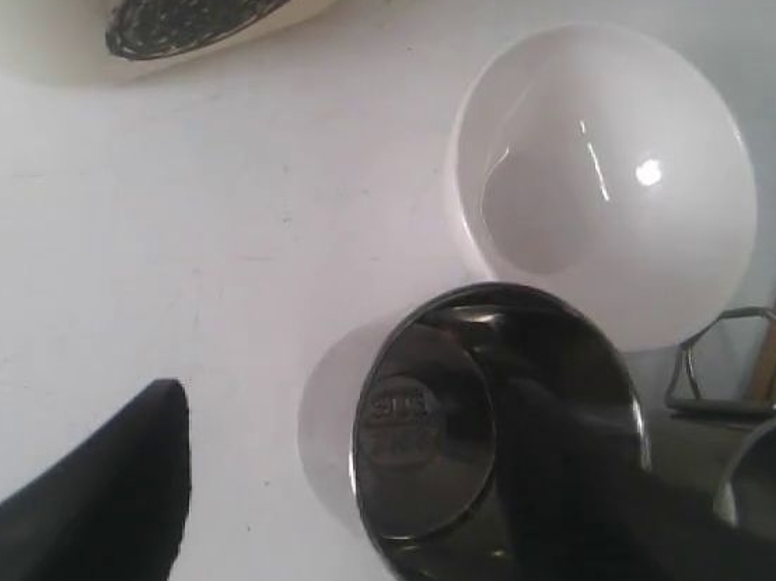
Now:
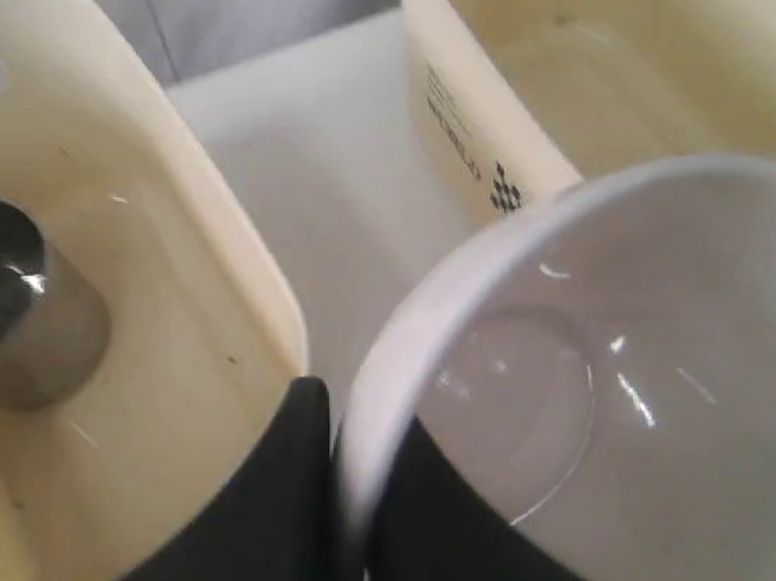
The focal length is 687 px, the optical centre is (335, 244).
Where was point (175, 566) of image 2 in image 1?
on the gripper
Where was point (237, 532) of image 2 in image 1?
on the gripper
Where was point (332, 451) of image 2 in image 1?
on the gripper
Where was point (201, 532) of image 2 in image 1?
on the gripper
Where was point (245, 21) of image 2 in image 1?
out of view
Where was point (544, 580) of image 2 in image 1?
on the gripper
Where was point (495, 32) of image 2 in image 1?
out of view
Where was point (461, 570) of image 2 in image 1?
on the gripper
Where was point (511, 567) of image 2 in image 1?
on the gripper
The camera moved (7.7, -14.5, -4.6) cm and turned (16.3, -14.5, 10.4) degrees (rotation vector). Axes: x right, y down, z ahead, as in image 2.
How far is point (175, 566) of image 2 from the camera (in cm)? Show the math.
Match in image 1: it moves with the camera, so can't triangulate
Depth ≈ 6.6 cm
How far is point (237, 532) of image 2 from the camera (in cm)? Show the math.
Match in image 1: it moves with the camera, so can't triangulate
Depth ≈ 7.2 cm
